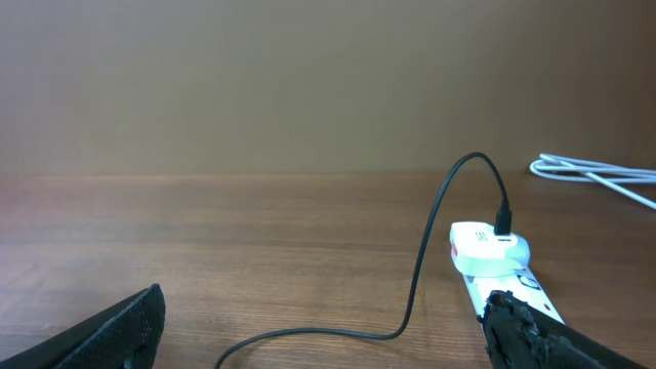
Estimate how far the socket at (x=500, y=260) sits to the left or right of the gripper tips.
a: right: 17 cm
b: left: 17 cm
a
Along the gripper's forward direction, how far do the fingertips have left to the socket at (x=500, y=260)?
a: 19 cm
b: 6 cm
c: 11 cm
a
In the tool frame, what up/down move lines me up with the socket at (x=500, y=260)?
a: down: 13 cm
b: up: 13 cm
a
